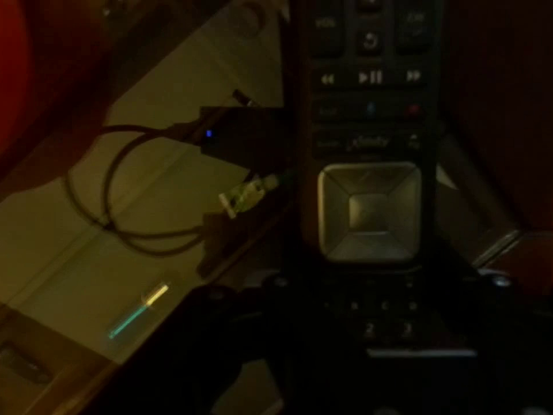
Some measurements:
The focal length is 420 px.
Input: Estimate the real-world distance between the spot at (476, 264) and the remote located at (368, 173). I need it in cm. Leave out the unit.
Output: 8.6
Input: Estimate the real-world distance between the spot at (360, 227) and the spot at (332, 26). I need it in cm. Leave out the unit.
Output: 6.5
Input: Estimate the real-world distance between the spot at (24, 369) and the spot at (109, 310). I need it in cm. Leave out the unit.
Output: 6.7
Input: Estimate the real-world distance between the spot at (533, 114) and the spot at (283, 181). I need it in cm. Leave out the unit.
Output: 13.3
